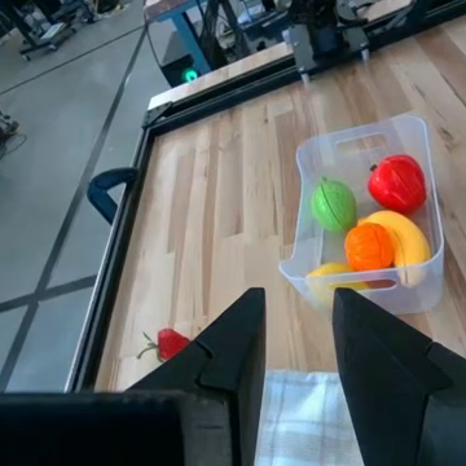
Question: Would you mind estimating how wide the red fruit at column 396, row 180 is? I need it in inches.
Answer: About 2.3 inches.

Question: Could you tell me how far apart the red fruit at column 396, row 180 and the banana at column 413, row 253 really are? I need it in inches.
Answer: ~3.2 inches

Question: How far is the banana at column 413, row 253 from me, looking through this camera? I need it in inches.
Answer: Roughly 15.1 inches.

